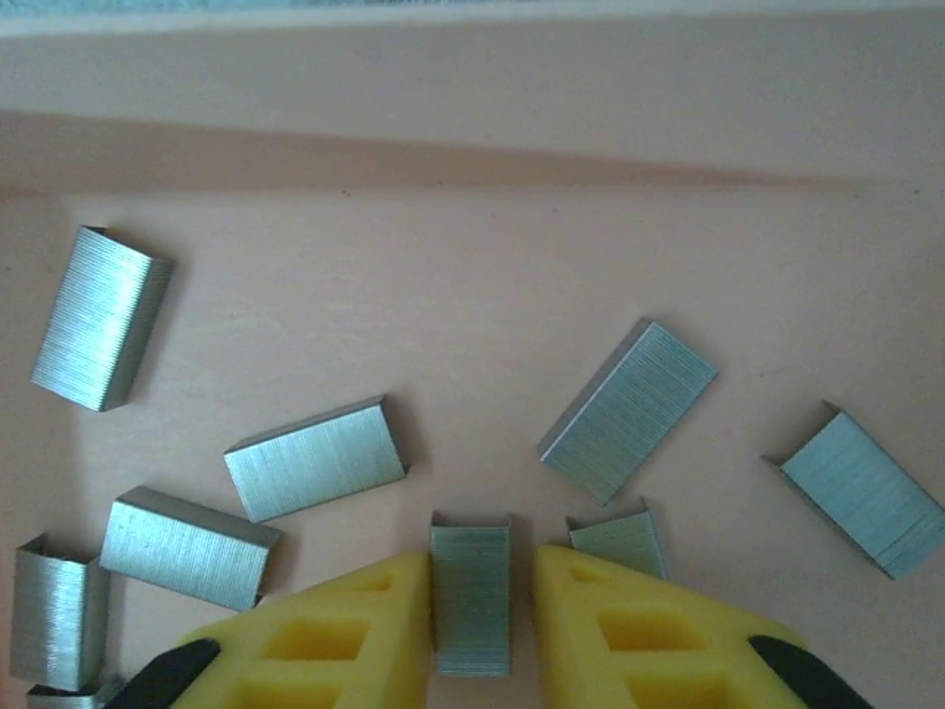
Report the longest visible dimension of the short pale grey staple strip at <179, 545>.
3cm
